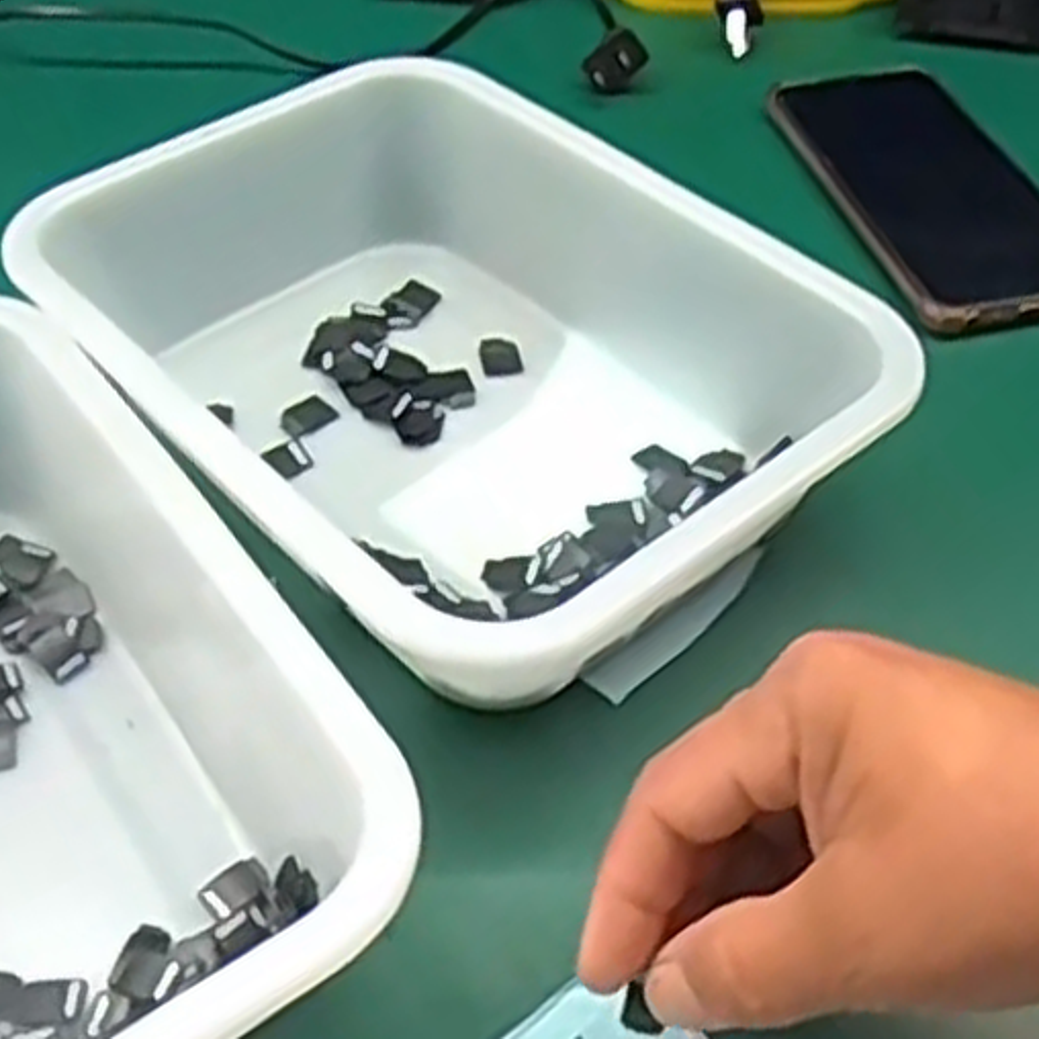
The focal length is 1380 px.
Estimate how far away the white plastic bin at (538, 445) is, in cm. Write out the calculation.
Edge pixels: (213, 120), (702, 586)
Real span ≈ 21.2 cm
Span in pixels = √((702 − 213)² + (586 − 120)²) = 675 px
Distance from the camera = focal length × real span / span in pixels = 1380 × 21.2 / 675 = 43.3 cm
